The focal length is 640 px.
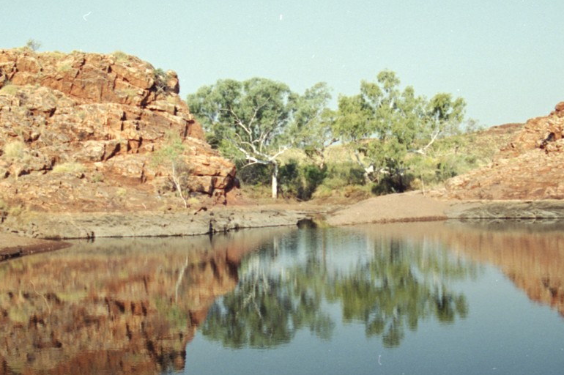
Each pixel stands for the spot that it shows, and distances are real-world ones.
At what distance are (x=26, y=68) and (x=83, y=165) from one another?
33.3 feet

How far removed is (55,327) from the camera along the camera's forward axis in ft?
45.6

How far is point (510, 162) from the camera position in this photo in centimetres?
4530

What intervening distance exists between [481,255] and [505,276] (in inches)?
196

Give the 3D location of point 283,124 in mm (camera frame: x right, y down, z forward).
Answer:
(136, -5458, 55165)

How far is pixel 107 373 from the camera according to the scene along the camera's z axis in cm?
1050

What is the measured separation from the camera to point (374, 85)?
51352 mm

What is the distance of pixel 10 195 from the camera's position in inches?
1307

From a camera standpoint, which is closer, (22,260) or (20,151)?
(22,260)

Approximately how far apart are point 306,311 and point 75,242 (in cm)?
1801

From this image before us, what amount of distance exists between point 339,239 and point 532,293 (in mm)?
15374

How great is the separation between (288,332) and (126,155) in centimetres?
2901

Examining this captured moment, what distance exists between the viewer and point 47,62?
44109 mm

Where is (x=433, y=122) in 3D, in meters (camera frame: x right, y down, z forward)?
(11.82, -5.04, 50.15)

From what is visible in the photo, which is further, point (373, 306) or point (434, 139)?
point (434, 139)

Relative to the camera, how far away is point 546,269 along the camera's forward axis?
20487 millimetres

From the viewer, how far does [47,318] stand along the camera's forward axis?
48.3ft

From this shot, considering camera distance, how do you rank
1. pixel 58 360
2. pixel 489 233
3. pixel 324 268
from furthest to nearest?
pixel 489 233 → pixel 324 268 → pixel 58 360

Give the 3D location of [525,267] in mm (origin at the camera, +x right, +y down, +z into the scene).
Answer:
(7972, 2634, 21052)

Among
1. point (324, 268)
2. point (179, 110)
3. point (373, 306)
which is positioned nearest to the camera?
point (373, 306)

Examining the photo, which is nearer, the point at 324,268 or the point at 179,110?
the point at 324,268

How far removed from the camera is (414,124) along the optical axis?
161ft

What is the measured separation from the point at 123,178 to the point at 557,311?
94.7ft
